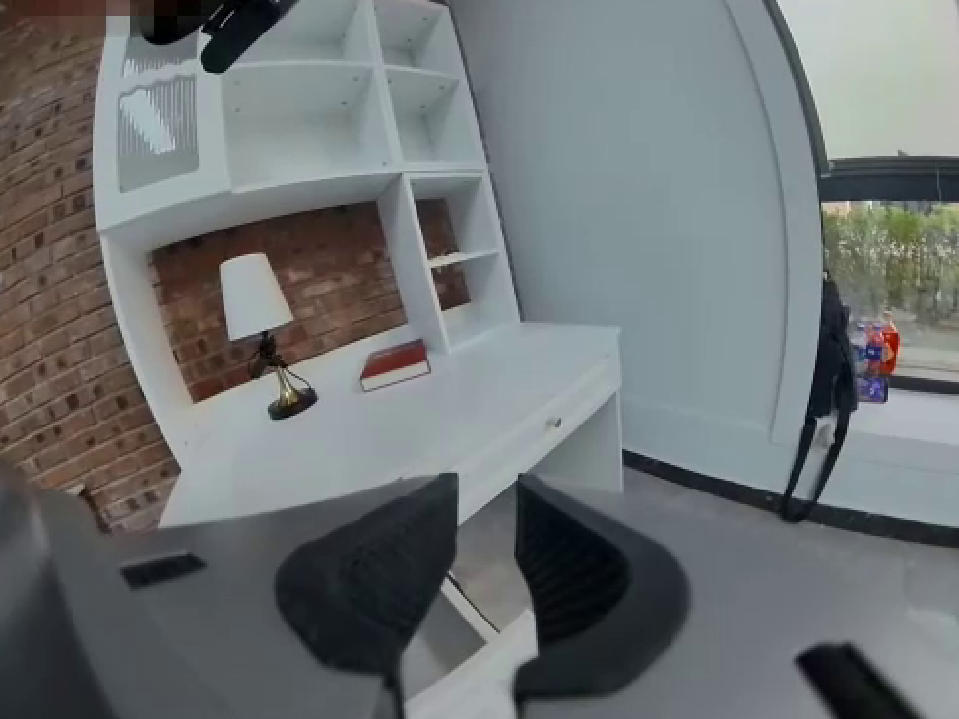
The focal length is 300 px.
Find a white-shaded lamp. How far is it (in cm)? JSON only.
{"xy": [256, 308], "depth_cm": 56.3}
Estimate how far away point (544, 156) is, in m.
1.01
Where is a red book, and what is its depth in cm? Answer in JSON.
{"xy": [396, 363], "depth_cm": 74.5}
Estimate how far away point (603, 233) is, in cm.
95.9
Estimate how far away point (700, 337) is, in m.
0.82
